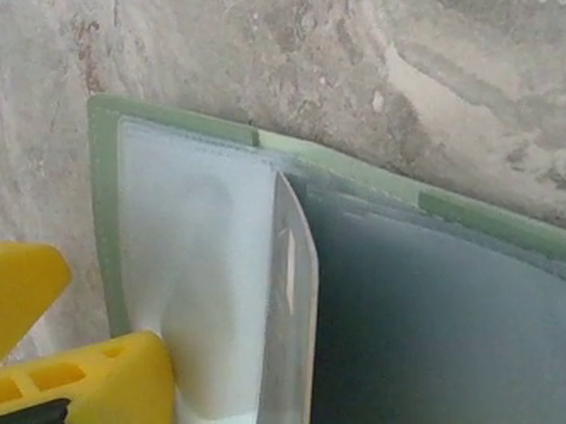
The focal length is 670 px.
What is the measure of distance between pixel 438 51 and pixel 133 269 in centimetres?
9.9

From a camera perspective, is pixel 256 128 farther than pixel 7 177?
No

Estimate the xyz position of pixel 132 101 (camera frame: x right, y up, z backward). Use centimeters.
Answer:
(-3.9, 2.9, -17.6)

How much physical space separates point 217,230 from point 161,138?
2.9cm

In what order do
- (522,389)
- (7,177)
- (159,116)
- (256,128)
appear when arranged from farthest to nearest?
(7,177)
(159,116)
(256,128)
(522,389)

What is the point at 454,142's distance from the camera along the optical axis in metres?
0.092

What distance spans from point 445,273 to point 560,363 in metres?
0.019

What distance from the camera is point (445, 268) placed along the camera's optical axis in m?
0.087

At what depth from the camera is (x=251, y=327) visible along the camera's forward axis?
0.418ft

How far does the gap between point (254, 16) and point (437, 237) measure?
0.221ft

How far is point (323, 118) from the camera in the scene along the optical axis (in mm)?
116

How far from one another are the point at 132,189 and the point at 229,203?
0.132 ft

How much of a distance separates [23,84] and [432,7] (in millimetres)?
231

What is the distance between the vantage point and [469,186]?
3.55 inches

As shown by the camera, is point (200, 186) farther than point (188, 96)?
No

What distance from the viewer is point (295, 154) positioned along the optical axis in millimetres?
120

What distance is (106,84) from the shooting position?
0.203 meters

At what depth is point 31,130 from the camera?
0.276 m

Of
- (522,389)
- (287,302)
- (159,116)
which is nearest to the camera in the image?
(522,389)

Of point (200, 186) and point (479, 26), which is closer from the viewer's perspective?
point (479, 26)

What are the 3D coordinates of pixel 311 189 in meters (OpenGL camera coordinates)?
(0.005, 0.004, -0.111)

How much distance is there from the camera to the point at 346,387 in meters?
0.104

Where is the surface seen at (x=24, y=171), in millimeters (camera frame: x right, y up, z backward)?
(-110, 17, -286)
